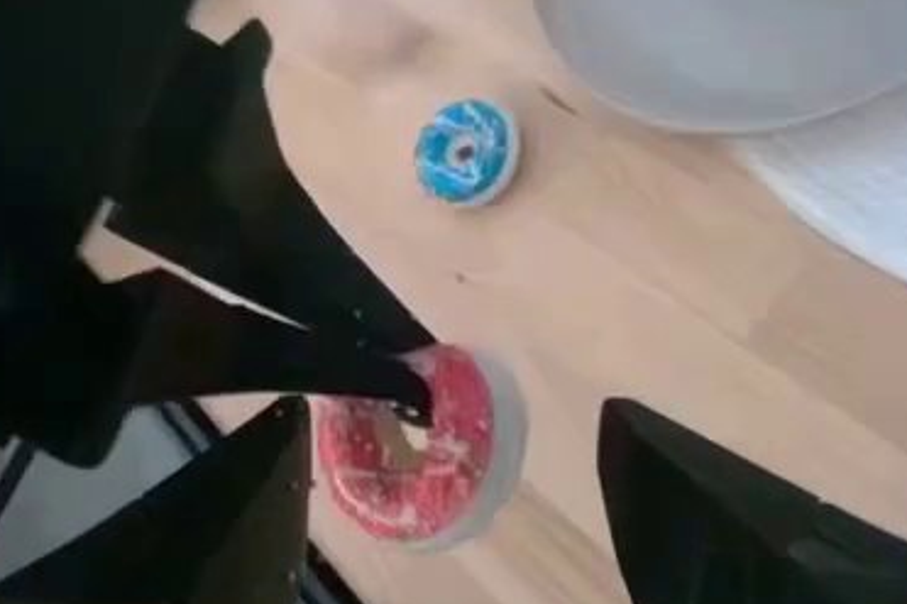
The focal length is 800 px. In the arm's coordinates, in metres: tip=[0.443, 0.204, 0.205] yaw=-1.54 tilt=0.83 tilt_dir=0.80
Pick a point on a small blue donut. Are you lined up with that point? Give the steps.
Small blue donut: at (465, 145)
Spot straight below the gripper: (788, 440)
Error right in the image ≈ -0.117 m
Error up in the image ≈ 0.129 m
Image right, in the arm's axes = (cos(yaw), sin(yaw)) = (cos(-1.54), sin(-1.54)) = (0.031, -1.000)
Image up, in the arm's axes = (-sin(yaw), cos(yaw)) = (1.000, 0.031)
Move = error right · image right + error up · image up = -0.117 · (0.031, -1.000) + 0.129 · (1.000, 0.031) = (0.125, 0.121) m
Goal = tip + move = (0.443, 0.204) + (0.125, 0.121) = (0.568, 0.325) m
Distance to move = √(0.125² + 0.121²) = 0.174 m
Lined up (within 0.02 m)? 0.174 ≥ 0.02, so no
